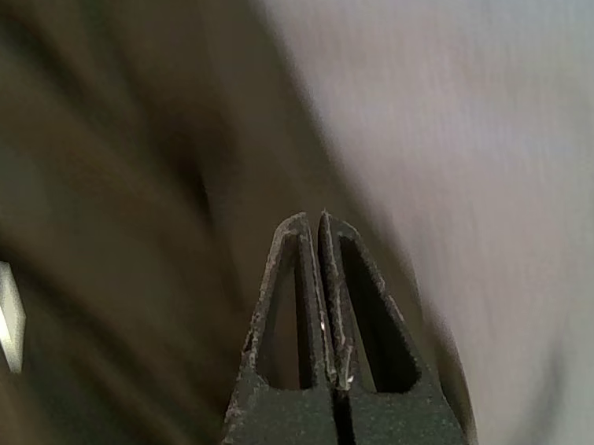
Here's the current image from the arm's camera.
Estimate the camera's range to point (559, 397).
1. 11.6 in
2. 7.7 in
2
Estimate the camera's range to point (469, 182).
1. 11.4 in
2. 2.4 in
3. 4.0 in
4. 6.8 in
4
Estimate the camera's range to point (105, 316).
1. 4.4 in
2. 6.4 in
2
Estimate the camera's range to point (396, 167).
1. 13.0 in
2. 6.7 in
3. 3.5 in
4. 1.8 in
2
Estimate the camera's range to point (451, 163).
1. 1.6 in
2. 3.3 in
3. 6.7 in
3
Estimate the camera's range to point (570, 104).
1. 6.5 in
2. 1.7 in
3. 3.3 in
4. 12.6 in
1
